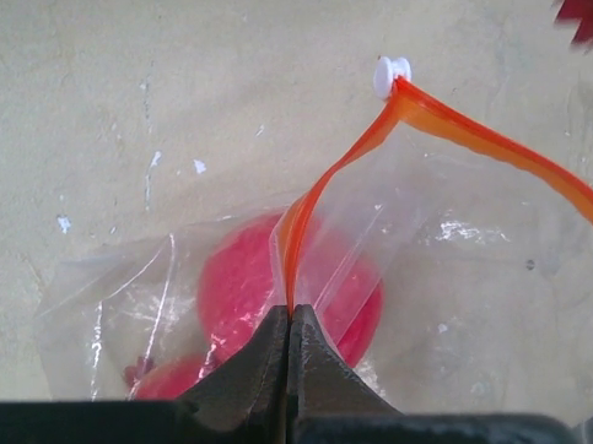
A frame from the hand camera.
Q1. How far away does pixel (350,183) sit from the point where this was shot? Give it in centimeters. Answer in a sentence.
A1. The camera is 28.1 centimetres from pixel (350,183).

Q2. Where along the depth axis is pixel (171,193), counting from the camera? Give it in centimeters. Answer in a sentence.
A2. Pixel (171,193) sits about 24.7 centimetres away.

Q3. Given 70 centimetres, is pixel (529,333) nearer the camera than that? True or false?
A3. true

Q4. Distance of pixel (457,399) from the lens? Give it in centimeters. Answer in a sentence.
A4. Its depth is about 27.5 centimetres.

Q5. From where this photo was taken, how far away is pixel (592,256)? Give it in centimeters. Tell me briefly.
A5. Estimated at 29.2 centimetres.

Q6. Distance of pixel (457,399) relative to pixel (171,193)? Give it in centimeters. Tell me briefly.
A6. Somewhere around 20.1 centimetres.

Q7. Guess how far pixel (548,106) is from the lens. Give it in centimeters. Answer in a sentence.
A7. I'd say 28.7 centimetres.

Q8. the depth at pixel (485,309)? Give it in centimeters. Tell me briefly.
A8. 27.9 centimetres, roughly.

